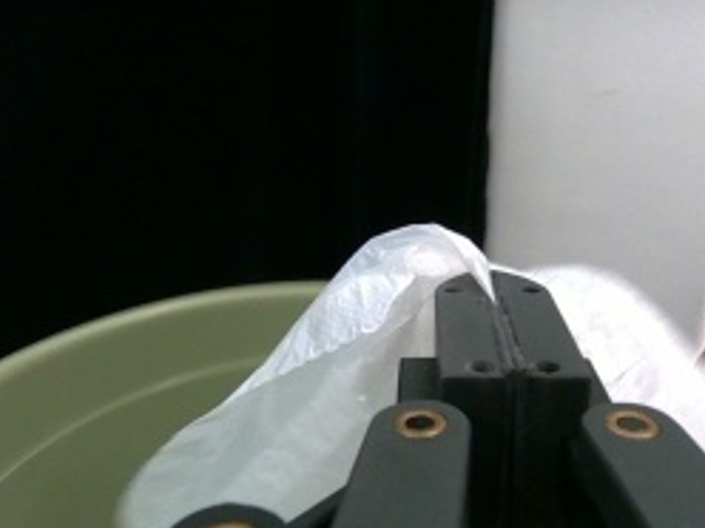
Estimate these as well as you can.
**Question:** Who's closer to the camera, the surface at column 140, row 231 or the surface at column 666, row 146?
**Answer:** surface at column 140, row 231

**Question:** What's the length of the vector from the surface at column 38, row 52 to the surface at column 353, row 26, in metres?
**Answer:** 0.68

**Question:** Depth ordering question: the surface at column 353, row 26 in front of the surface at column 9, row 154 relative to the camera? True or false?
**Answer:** False.

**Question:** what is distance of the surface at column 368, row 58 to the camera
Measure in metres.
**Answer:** 1.53

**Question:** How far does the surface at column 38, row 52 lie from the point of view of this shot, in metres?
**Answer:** 1.10

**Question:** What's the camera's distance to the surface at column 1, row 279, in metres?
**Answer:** 1.16

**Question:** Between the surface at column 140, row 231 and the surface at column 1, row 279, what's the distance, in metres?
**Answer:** 0.26

